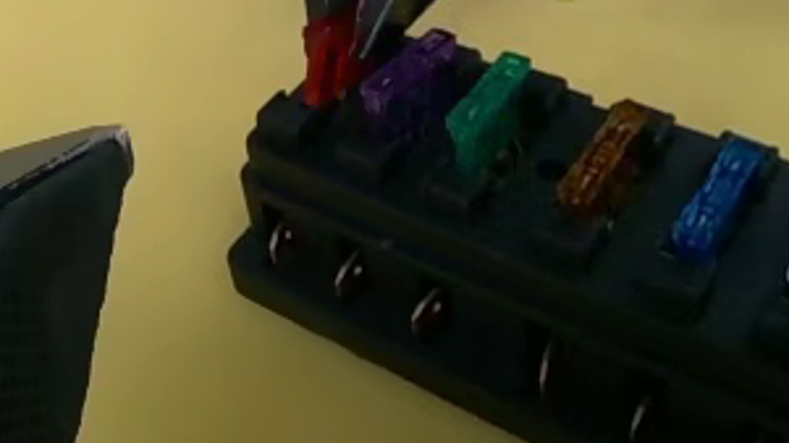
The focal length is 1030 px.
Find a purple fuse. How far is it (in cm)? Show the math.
Location: (410, 93)
Opposite edges: (370, 125), (452, 60)
Size in the image = √((452 − 370)² + (125 − 60)²) = 105 px
Physical size ≈ 1.7 cm
Distance = focal length × physical size / size in the image = 1030 × 1.7 / 105 = 16.7 cm
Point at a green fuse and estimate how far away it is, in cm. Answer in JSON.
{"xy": [483, 119], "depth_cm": 15.1}
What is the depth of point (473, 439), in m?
0.15
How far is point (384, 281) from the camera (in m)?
0.16
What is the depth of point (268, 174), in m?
0.16
